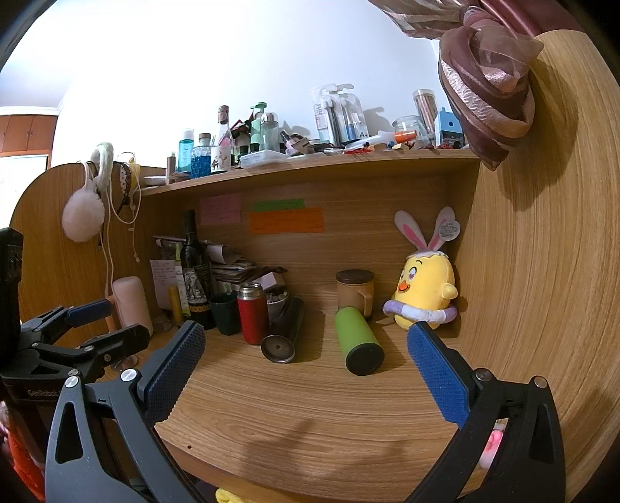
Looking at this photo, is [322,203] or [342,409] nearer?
[342,409]

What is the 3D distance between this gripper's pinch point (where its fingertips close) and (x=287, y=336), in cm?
31.0

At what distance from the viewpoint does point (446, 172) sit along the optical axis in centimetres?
44.9

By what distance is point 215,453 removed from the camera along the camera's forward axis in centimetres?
20.5

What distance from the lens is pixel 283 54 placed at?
21.15 inches

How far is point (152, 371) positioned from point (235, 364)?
387mm

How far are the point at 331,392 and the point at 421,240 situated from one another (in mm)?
381

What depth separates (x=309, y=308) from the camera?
2.164 ft

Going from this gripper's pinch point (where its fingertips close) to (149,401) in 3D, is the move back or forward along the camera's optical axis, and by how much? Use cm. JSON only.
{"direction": "back", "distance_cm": 7.3}

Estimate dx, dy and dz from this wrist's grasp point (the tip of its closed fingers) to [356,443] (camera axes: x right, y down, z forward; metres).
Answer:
(0.061, 0.191, 0.094)

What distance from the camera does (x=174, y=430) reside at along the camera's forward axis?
0.23 m

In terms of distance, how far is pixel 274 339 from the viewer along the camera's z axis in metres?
0.41

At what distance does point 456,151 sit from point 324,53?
51.5 cm

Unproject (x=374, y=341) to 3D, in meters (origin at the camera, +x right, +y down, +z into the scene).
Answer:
(0.112, 0.136, 0.361)

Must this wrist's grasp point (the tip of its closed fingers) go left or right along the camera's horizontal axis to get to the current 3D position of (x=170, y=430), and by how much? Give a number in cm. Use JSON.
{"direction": "left", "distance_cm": 18.9}

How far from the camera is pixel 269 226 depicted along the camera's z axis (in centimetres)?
64.8

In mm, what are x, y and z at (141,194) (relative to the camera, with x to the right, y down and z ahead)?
(-415, -160, 485)

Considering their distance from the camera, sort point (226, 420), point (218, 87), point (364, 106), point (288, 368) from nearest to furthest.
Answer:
point (226, 420) → point (288, 368) → point (364, 106) → point (218, 87)

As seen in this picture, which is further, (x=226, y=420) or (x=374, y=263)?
(x=374, y=263)

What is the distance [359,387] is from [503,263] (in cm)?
28.7

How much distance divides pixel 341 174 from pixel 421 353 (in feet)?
1.46

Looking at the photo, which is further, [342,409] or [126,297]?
[126,297]

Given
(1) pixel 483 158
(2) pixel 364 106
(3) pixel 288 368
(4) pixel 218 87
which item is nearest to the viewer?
(1) pixel 483 158

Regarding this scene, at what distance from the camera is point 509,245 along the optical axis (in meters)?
0.23

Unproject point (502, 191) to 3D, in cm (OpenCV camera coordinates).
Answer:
(27.0, -9.2, 23.8)

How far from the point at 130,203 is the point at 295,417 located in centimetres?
60.9

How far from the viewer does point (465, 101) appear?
14.4 cm
